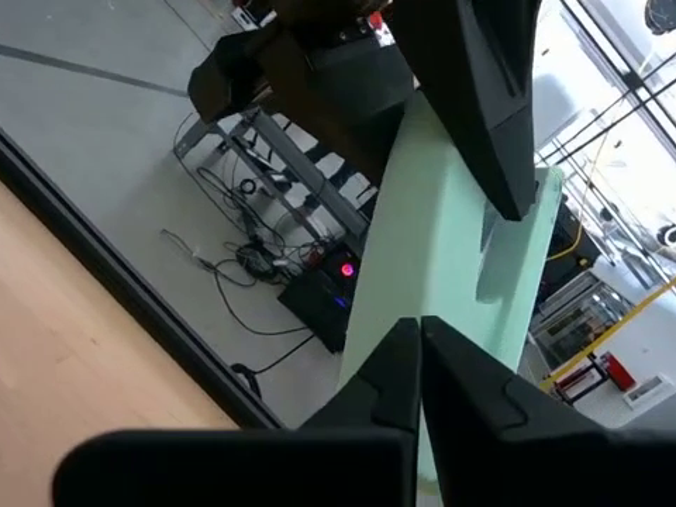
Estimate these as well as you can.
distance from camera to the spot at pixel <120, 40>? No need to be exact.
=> 10 ft
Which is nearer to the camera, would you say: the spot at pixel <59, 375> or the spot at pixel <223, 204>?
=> the spot at pixel <59, 375>
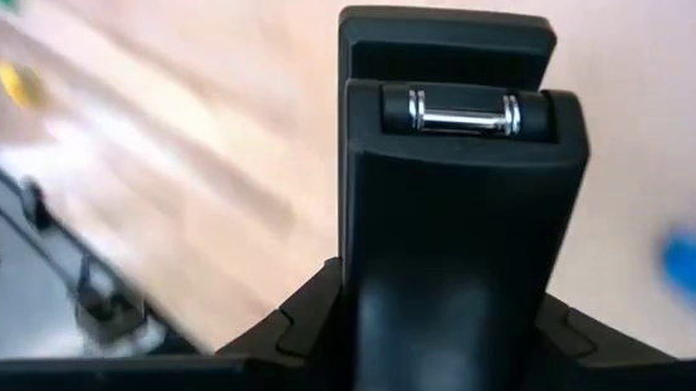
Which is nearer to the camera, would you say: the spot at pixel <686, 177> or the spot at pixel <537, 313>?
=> the spot at pixel <537, 313>
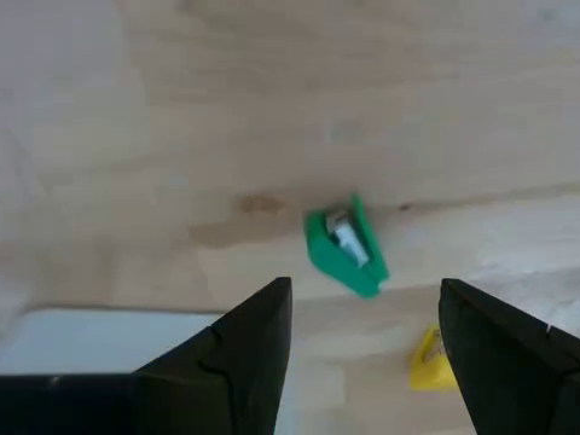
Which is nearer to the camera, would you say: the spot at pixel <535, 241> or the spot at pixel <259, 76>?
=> the spot at pixel <259, 76>
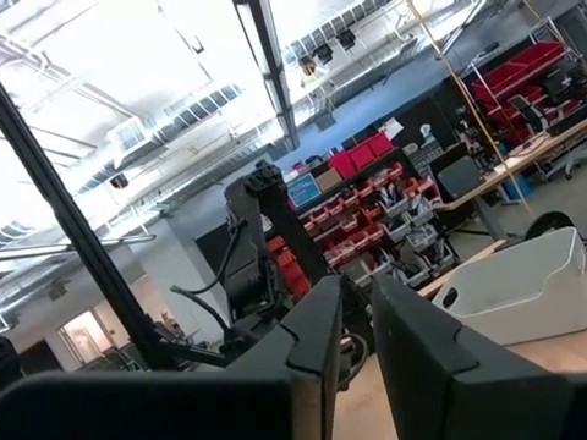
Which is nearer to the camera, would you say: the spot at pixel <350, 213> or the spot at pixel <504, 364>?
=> the spot at pixel <504, 364>
